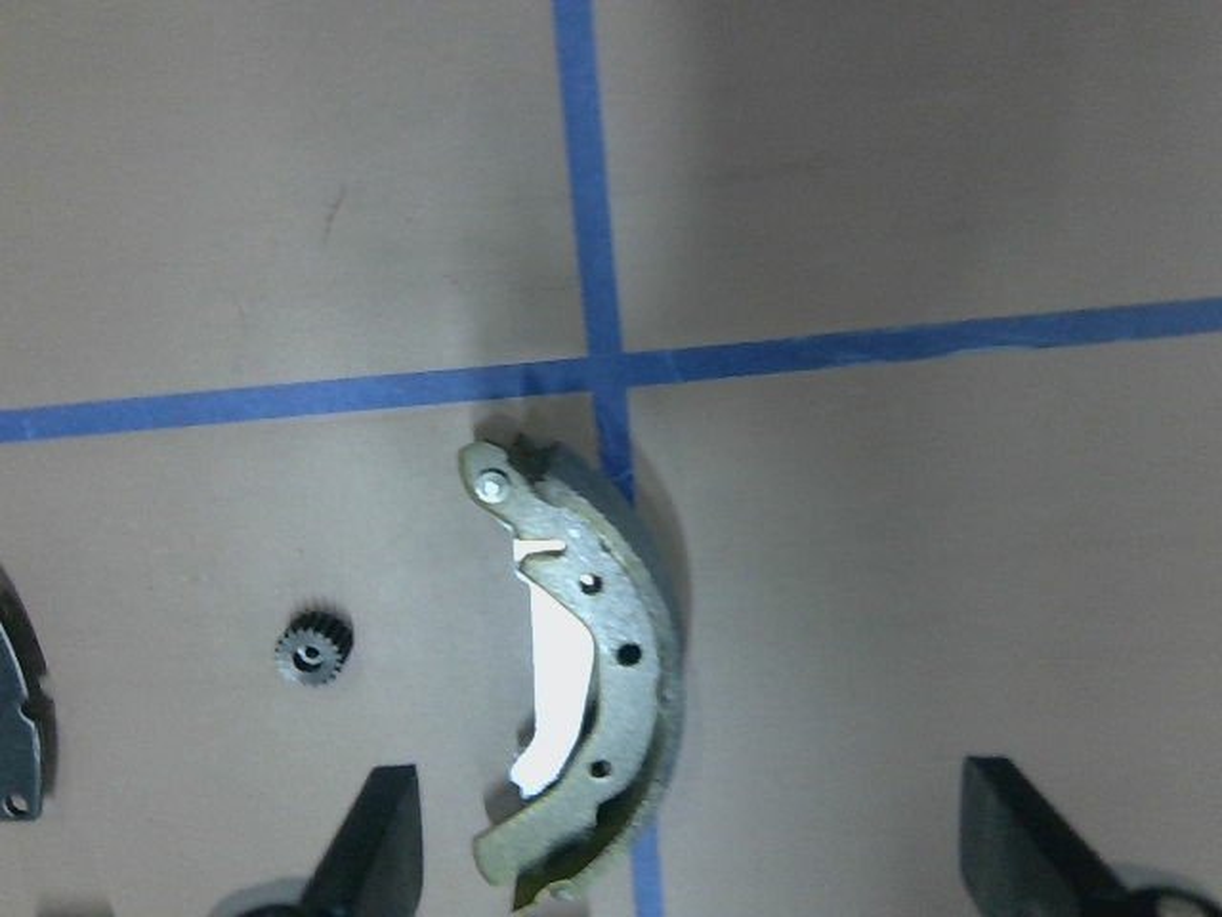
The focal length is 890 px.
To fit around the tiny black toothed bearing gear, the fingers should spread 2.0 cm.
